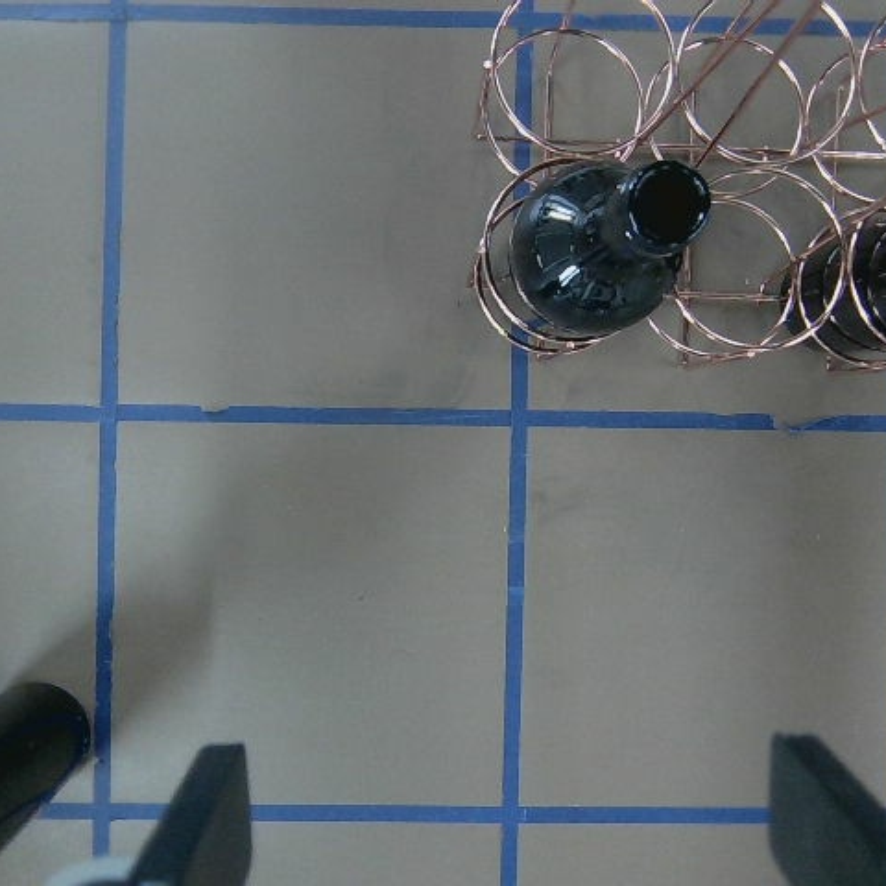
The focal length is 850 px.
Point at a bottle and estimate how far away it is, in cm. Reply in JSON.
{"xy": [602, 235], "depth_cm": 30.0}
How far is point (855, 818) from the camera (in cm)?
11.6
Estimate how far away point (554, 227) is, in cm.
34.3
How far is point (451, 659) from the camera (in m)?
0.514
